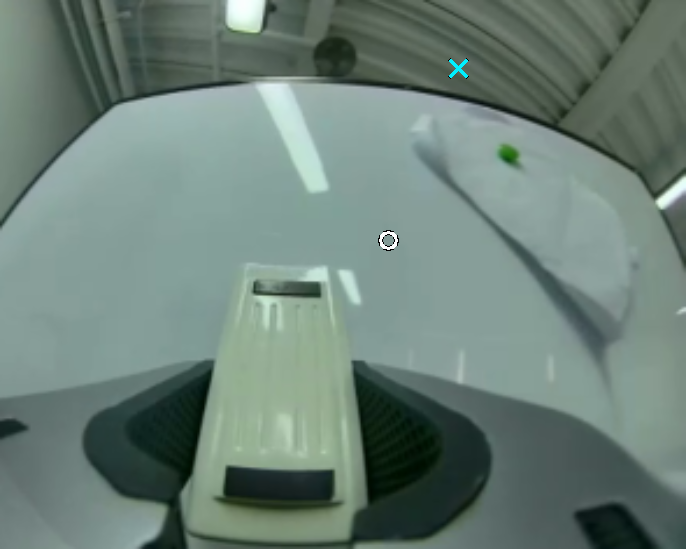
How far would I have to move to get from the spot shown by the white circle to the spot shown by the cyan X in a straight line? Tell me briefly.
Best guess: 161.7 cm.
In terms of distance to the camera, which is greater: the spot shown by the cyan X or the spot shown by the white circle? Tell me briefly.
My answer is the spot shown by the cyan X.
